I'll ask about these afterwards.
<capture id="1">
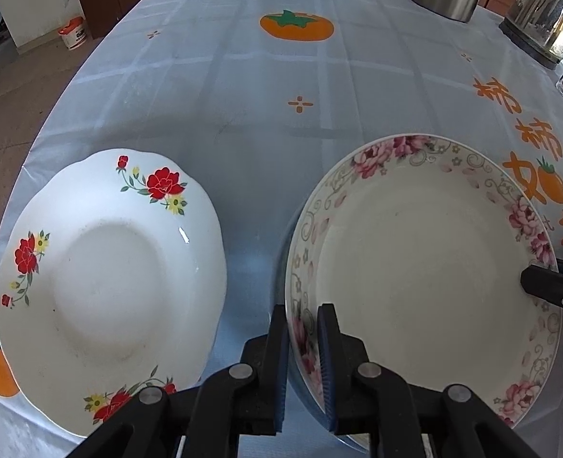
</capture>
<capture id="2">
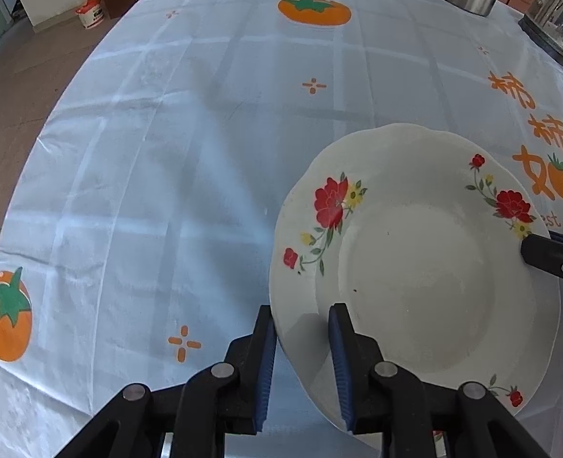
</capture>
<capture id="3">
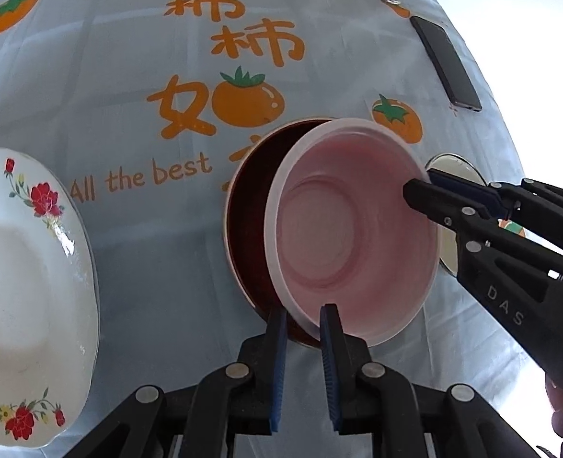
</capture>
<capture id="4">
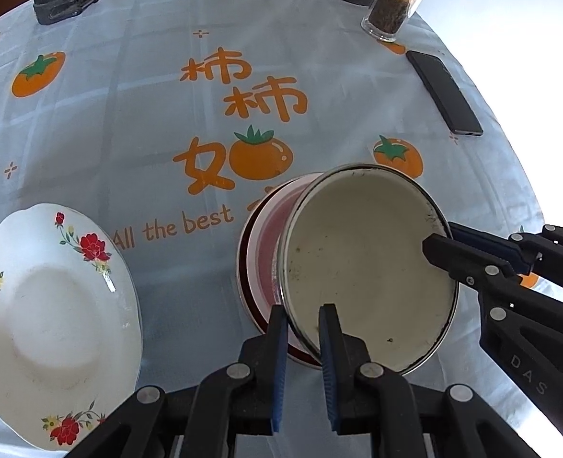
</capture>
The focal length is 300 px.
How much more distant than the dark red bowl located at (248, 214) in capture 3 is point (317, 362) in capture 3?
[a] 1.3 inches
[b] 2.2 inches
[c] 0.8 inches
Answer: [b] 2.2 inches
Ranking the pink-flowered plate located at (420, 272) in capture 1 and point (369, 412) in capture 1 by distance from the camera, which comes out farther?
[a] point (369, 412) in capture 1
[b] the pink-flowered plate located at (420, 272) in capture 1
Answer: [b] the pink-flowered plate located at (420, 272) in capture 1
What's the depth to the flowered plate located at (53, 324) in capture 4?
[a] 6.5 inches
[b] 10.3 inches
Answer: [a] 6.5 inches
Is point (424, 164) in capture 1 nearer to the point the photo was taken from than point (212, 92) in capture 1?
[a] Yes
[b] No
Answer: [a] Yes
